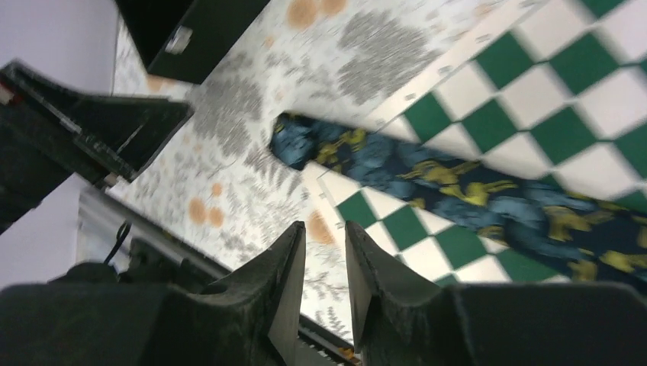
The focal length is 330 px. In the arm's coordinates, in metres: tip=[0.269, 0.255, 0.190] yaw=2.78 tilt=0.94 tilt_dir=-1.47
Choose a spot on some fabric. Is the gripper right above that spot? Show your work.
Fabric: pixel (578, 232)
Going straight down, the gripper lands at: (427, 195)
Error right in the picture ~ 0.110 m
Error up in the picture ~ -0.023 m
Picture right, in the arm's axes = (cos(yaw), sin(yaw)) = (cos(2.78), sin(2.78)) = (-0.935, 0.354)
Picture up, in the arm's axes = (-sin(yaw), cos(yaw)) = (-0.354, -0.935)
Move = error right * picture right + error up * picture up = 0.110 * (-0.935, 0.354) + (-0.023) * (-0.354, -0.935) = (-0.095, 0.060) m
Target = tip + move = (0.269, 0.255) + (-0.095, 0.060) = (0.174, 0.315) m
Length of the move = sqrt((-0.095)**2 + 0.060**2) = 0.112 m
Lined up (within 0.02 m)? 0.112 >= 0.02, so no
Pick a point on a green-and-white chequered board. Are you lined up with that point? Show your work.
Green-and-white chequered board: pixel (526, 102)
Going straight down, the gripper lands at: (427, 195)
Error right in the picture ~ 0.075 m
Error up in the picture ~ 0.075 m
Picture right, in the arm's axes = (cos(yaw), sin(yaw)) = (cos(2.78), sin(2.78)) = (-0.935, 0.354)
Picture up, in the arm's axes = (-sin(yaw), cos(yaw)) = (-0.354, -0.935)
Move = error right * picture right + error up * picture up = 0.075 * (-0.935, 0.354) + 0.075 * (-0.354, -0.935) = (-0.097, -0.044) m
Target = tip + move = (0.269, 0.255) + (-0.097, -0.044) = (0.172, 0.211) m
Length of the move = sqrt((-0.097)**2 + (-0.044)**2) = 0.107 m
Lined up (within 0.02 m)? 0.107 >= 0.02, so no
